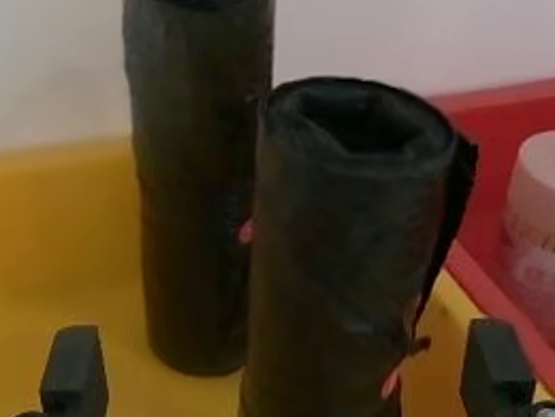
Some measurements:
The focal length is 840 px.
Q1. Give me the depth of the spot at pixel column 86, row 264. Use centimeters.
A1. Approximately 38.3 cm

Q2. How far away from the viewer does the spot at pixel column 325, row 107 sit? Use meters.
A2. Approximately 0.207 m

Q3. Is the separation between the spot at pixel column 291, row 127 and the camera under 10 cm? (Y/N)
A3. N

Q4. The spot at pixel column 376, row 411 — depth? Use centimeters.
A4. Approximately 22.8 cm

